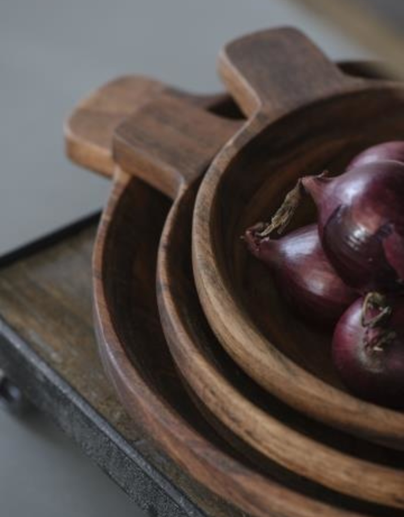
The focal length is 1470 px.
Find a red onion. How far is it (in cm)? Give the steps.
Pixel: (303, 272)
Edge pixels: (257, 225), (341, 313)
Size in pixels = √((341 − 257)² + (313 − 225)²) = 122 px
Real size ≈ 5.8 cm
Depth = focal length × real size ÷ size in pixels = 1470 × 5.8 ÷ 122 = 69.9 cm
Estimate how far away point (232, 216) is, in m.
0.745
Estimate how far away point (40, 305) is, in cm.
80.9
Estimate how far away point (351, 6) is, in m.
0.522
